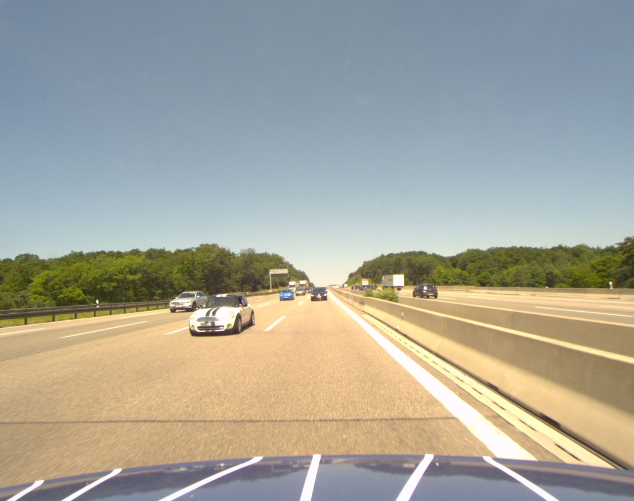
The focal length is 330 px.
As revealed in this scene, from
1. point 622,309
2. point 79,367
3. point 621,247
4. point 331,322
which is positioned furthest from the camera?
point 621,247

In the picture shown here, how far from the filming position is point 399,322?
1052cm

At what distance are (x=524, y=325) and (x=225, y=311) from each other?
9.02 m

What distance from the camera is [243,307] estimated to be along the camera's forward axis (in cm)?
1384

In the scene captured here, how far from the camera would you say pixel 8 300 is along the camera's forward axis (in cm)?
7198

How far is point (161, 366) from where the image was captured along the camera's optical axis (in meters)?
7.09

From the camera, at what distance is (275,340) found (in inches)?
399

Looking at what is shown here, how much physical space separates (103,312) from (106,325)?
1216cm

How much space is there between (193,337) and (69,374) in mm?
4668

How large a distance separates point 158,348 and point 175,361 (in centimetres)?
237

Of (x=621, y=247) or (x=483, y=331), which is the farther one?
(x=621, y=247)

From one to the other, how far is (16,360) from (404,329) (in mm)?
10384

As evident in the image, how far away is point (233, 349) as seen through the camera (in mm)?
8927

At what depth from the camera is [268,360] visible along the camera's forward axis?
7401 mm

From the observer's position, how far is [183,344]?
32.9ft

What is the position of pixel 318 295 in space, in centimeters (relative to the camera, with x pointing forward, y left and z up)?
(3518, -16, -489)

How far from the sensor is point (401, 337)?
9600 mm

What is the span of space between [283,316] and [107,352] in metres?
10.8

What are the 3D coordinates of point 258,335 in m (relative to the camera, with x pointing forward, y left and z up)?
(11.45, 2.09, -3.01)

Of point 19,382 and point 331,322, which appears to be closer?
point 19,382

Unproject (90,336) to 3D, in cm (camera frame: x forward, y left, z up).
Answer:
(1275, 893, -339)

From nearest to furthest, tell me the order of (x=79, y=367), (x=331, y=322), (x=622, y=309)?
1. (x=79, y=367)
2. (x=331, y=322)
3. (x=622, y=309)

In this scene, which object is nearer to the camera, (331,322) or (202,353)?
(202,353)
